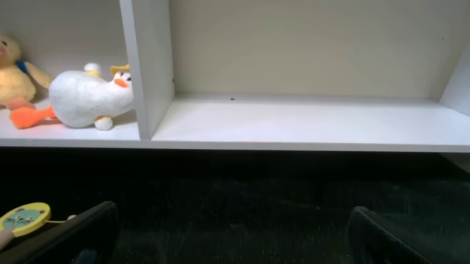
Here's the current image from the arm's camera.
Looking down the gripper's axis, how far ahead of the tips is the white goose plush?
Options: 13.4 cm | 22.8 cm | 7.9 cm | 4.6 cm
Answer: 22.8 cm
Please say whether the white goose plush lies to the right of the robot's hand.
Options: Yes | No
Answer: No
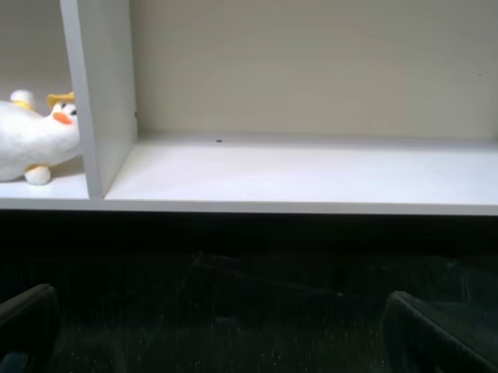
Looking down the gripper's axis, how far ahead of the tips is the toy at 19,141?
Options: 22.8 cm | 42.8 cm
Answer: 22.8 cm
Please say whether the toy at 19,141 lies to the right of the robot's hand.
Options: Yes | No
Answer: No
